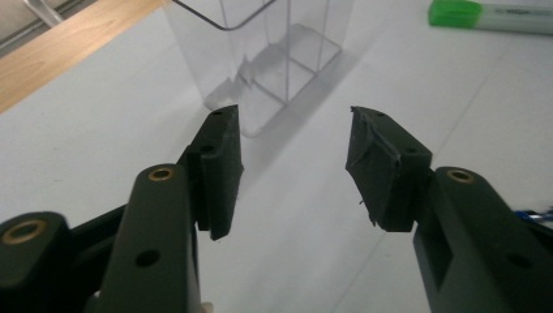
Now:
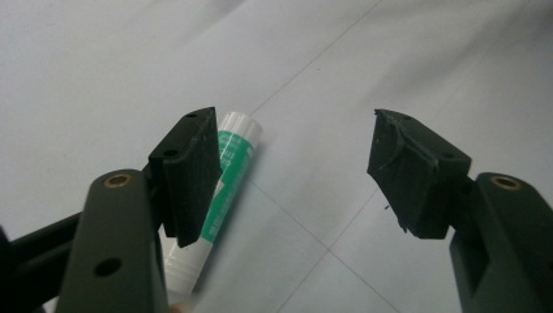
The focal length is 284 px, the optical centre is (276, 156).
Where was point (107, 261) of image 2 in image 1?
on the gripper
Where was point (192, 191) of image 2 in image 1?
on the gripper
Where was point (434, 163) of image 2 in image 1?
on the gripper
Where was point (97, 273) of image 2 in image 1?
on the gripper
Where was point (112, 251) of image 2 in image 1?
on the gripper
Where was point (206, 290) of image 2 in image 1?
out of view
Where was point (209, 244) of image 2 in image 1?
out of view
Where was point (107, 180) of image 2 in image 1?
on the gripper
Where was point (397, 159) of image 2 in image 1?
on the gripper
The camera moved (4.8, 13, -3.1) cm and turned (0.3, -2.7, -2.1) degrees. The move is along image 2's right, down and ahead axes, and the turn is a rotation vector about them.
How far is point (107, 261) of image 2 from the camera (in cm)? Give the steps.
In image 1: it moves with the camera, so can't triangulate
Depth ≈ 5.4 cm
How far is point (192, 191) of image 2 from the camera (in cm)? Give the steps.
In image 1: it moves with the camera, so can't triangulate
Depth ≈ 8.3 cm
